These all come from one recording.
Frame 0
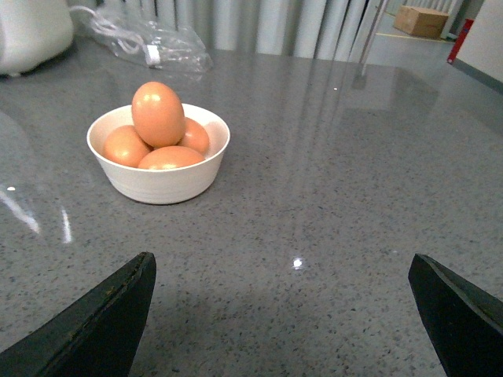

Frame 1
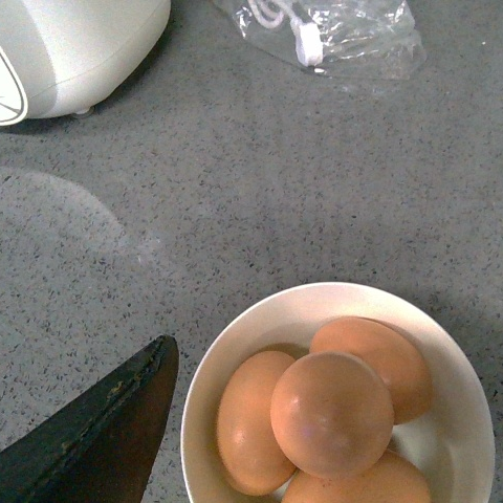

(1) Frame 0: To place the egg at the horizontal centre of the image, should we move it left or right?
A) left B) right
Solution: B
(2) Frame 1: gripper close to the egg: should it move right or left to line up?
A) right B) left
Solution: A
